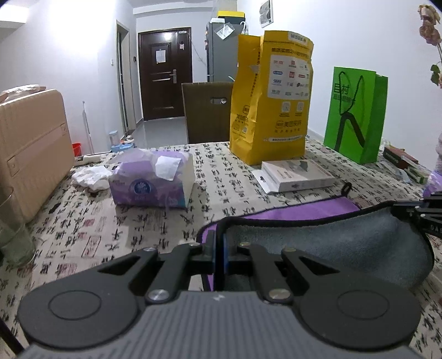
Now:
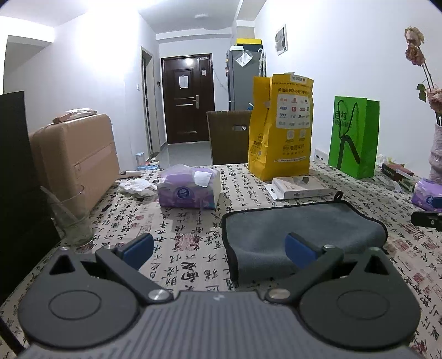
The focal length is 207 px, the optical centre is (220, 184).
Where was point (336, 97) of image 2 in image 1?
[335, 68]
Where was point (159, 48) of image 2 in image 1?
[136, 22]
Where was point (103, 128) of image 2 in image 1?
[51, 107]
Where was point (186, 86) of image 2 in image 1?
[164, 60]
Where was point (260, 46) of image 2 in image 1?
[243, 19]
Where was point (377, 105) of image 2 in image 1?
[385, 81]
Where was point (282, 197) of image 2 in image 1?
[276, 189]
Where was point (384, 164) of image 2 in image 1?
[386, 148]
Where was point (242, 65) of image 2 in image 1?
[222, 37]
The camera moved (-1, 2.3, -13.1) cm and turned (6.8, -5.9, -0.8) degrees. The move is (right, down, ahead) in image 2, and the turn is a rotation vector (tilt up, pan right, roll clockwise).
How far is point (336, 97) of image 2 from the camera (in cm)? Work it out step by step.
Same point in image 1: (335, 68)
Lens distortion: too large to triangulate
Depth by eye ~ 62.4 cm
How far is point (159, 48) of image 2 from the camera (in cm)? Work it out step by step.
Same point in image 1: (136, 22)
Lens distortion: too large to triangulate
Depth by eye ~ 386.7 cm
